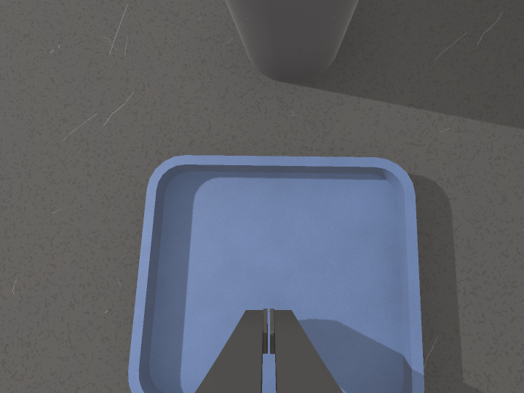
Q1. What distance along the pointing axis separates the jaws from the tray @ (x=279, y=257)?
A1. 0.021 metres

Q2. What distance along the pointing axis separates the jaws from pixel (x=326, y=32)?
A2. 0.023 metres

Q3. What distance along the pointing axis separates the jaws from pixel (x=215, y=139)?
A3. 0.051 metres

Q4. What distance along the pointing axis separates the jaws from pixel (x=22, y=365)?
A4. 0.010 metres

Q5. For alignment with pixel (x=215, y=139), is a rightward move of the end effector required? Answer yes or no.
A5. no

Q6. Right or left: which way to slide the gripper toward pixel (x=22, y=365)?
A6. left

